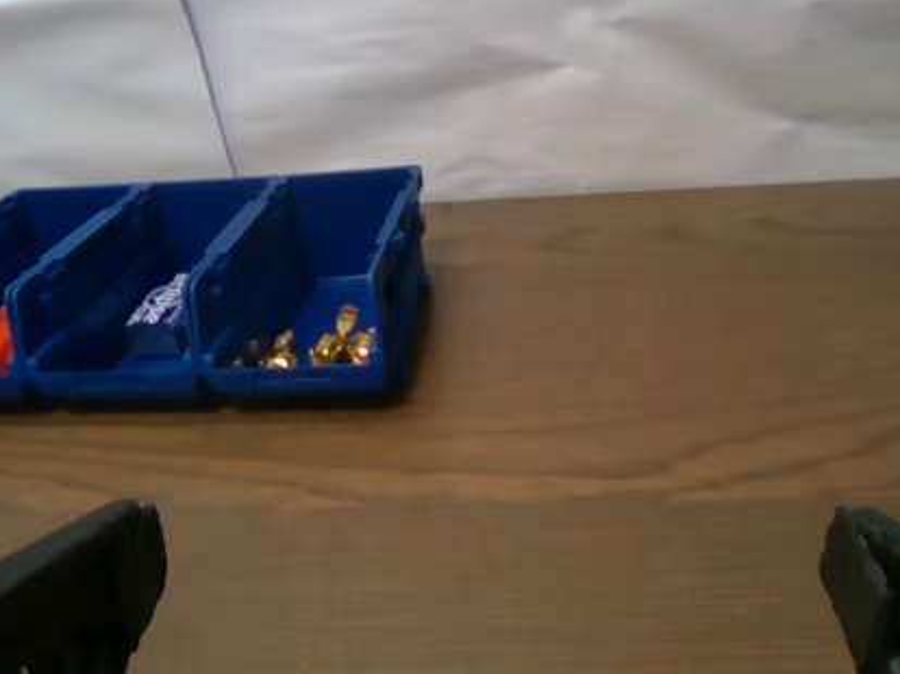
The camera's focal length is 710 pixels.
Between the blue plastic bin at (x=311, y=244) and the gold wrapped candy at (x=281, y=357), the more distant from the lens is the blue plastic bin.
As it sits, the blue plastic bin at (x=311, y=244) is 83 mm tall.
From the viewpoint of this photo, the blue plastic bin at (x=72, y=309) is 403 mm away.
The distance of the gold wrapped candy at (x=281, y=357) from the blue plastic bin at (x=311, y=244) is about 105 mm.
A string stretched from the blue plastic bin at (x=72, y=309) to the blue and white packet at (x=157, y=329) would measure 47 mm.
